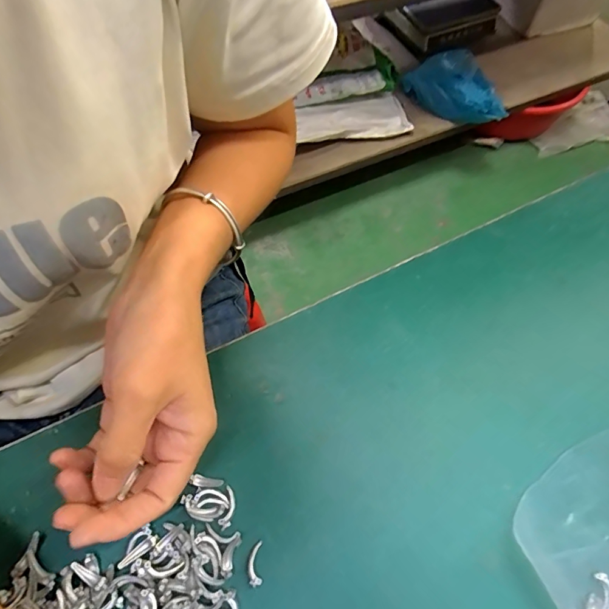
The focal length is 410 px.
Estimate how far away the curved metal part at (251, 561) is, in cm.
21.6
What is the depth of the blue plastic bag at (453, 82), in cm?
112.4
